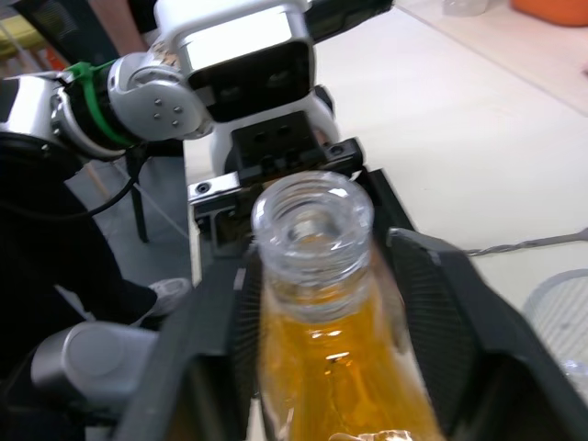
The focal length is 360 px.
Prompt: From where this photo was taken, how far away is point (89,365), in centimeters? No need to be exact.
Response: approx. 36 centimeters

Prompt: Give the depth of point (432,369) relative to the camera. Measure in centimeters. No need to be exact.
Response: approx. 7 centimeters

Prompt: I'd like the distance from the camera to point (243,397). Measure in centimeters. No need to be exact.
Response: approx. 6 centimeters

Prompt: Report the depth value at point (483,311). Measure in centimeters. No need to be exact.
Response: approx. 6 centimeters

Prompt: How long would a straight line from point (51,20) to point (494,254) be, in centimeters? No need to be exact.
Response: approx. 108 centimeters

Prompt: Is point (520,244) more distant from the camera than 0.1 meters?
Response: yes

